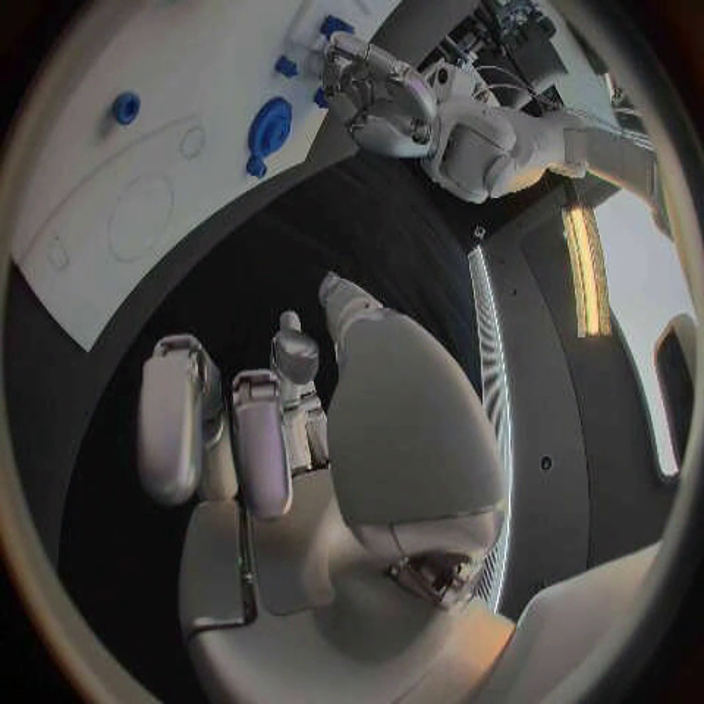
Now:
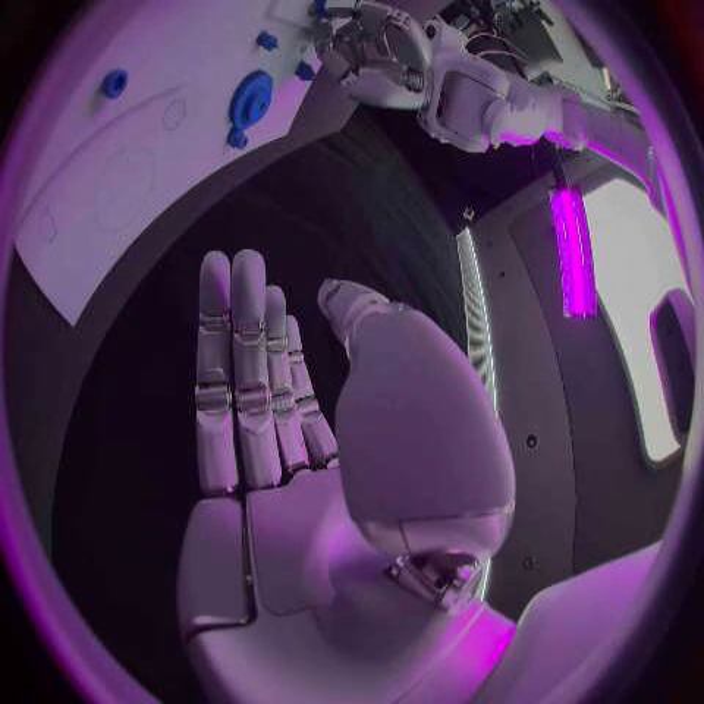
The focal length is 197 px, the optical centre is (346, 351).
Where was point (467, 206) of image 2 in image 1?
[478, 224]
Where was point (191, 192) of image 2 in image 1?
[211, 220]
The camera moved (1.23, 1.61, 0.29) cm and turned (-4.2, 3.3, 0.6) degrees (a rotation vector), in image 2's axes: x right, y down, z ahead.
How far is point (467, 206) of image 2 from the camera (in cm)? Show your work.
Same point in image 1: (478, 224)
Lens distortion: too large to triangulate
Estimated depth: about 211.7 cm
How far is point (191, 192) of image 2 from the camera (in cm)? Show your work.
Same point in image 1: (211, 220)
Lens distortion: too large to triangulate
Estimated depth: about 17.5 cm
